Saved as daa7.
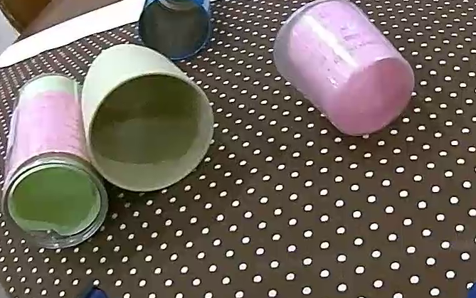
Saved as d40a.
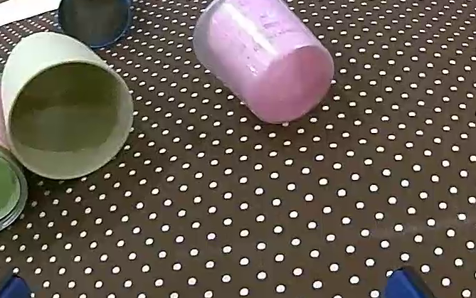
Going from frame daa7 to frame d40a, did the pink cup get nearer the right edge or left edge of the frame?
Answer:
left edge
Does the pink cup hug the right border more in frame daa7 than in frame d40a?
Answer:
yes
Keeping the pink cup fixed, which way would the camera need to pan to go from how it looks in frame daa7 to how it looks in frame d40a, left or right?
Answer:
right
